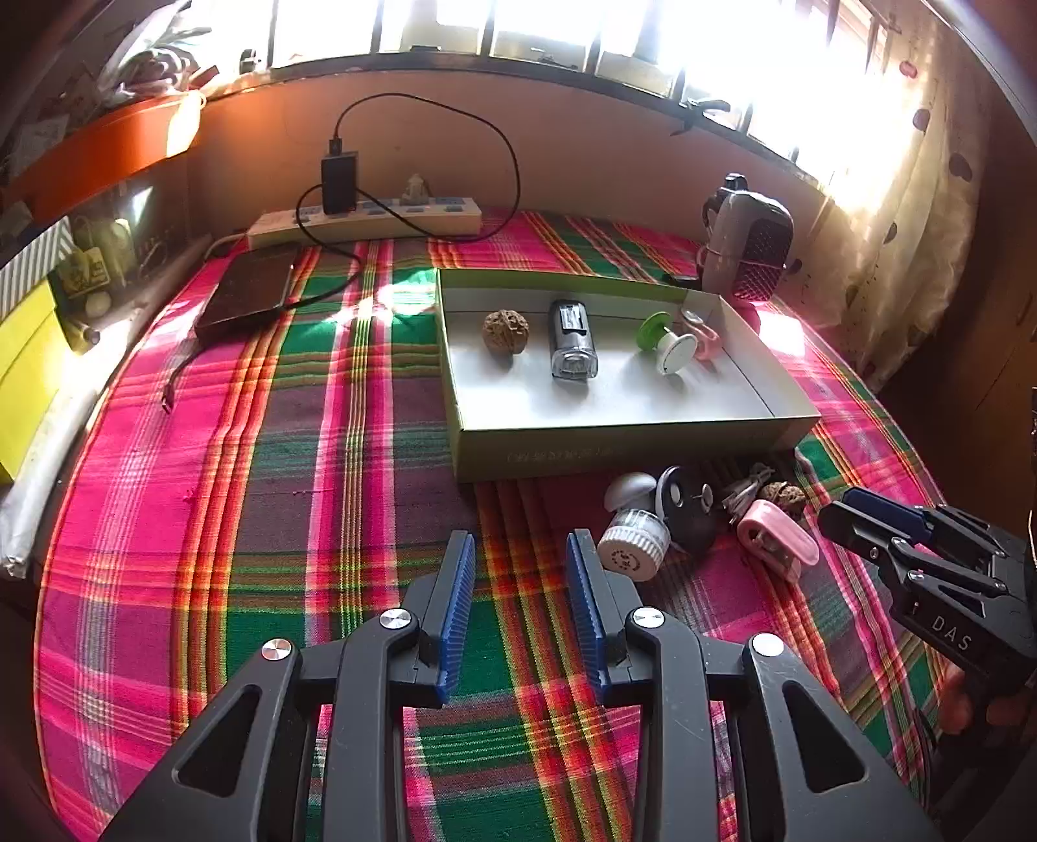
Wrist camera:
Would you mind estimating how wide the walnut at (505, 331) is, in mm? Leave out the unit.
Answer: 28
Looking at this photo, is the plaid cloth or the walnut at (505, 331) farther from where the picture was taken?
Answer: walnut
